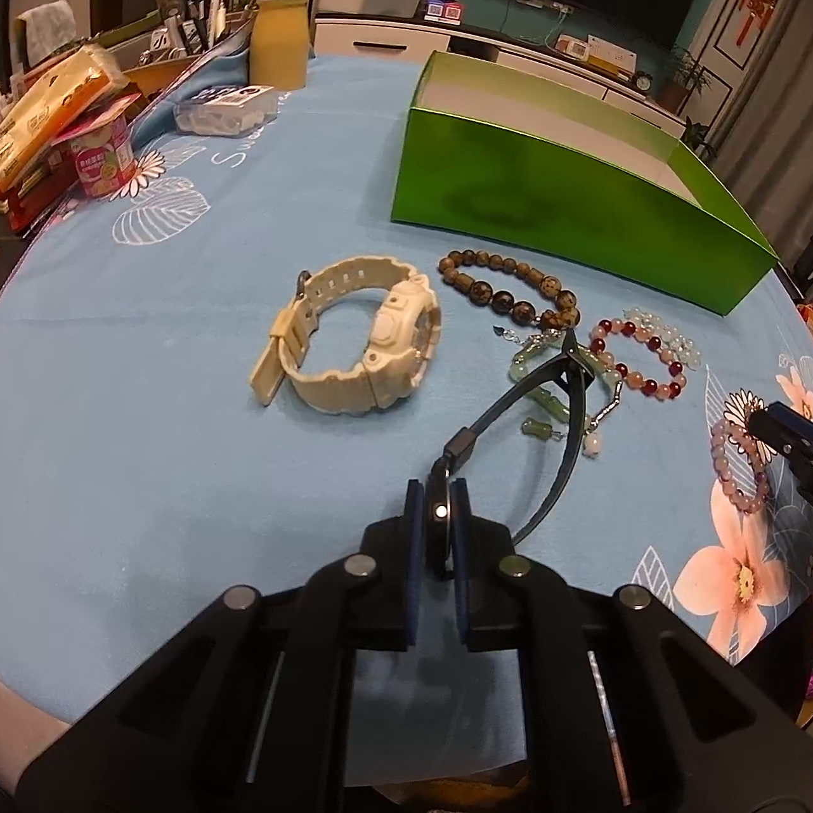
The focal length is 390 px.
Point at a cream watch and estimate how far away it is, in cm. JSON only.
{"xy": [404, 336], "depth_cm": 12.7}
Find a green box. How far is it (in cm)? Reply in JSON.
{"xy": [510, 156], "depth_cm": 17.1}
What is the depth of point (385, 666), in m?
0.10
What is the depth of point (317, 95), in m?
0.31
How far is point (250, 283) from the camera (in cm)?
17.1
